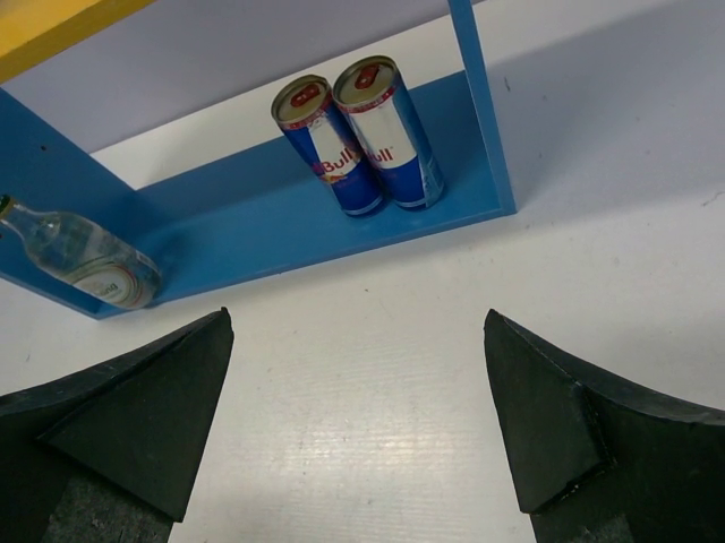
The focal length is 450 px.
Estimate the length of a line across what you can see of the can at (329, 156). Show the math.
Real span ≈ 13.0 cm
Endpoints: (291, 83), (360, 214)
Span in the image = √((360 − 291)² + (214 − 83)²) = 148 px
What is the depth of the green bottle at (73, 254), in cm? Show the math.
Real span ≈ 6.5 cm
Endpoints: (61, 280), (90, 221)
Span in the image = √((90 − 61)² + (280 − 221)²) = 66 px
Depth = focal length × real span ÷ span in the image = 450 × 6.5 ÷ 66 = 44.3 cm
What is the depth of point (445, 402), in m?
0.335
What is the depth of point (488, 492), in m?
0.295
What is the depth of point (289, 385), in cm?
39.3
